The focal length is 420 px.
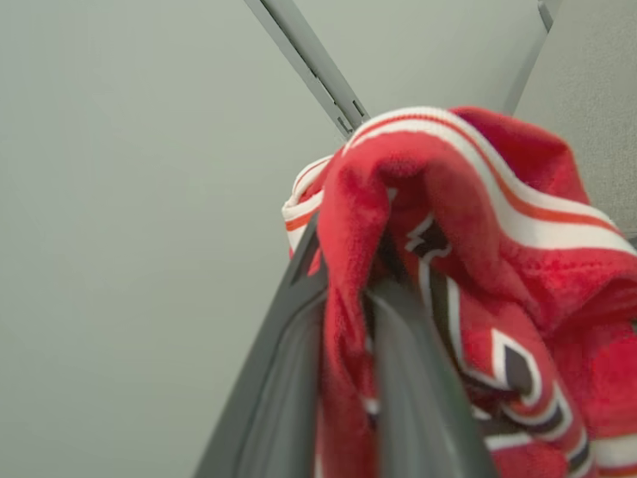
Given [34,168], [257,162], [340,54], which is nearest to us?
[34,168]

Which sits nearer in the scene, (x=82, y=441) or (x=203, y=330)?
(x=82, y=441)

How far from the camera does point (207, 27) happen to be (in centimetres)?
57.9

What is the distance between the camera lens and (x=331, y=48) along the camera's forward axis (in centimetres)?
72.9

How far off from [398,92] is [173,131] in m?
0.486

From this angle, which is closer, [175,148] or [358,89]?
[175,148]

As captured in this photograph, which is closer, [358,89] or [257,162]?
[257,162]

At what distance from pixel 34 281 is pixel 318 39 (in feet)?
1.840

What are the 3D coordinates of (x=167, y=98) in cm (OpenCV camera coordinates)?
(-19.9, -18.6, 54.2)

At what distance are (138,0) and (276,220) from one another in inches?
13.87

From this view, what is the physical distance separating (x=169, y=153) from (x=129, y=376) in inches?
11.01

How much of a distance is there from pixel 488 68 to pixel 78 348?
109.2 centimetres

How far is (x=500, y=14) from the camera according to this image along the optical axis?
112.0cm

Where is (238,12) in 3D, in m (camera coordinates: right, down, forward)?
(-0.122, -0.347, 0.612)

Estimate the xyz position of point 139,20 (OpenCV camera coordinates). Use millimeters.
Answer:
(-229, -280, 515)

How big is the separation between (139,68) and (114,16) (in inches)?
2.59

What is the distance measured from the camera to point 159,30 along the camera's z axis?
53.4cm

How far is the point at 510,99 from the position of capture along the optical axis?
3.712ft

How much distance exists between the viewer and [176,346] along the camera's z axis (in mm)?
557

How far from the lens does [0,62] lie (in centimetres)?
42.1

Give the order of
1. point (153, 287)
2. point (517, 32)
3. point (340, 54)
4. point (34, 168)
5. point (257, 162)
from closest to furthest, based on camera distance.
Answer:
point (34, 168)
point (153, 287)
point (257, 162)
point (340, 54)
point (517, 32)

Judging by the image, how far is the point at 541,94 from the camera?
66.5 cm

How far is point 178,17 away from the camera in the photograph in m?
0.549
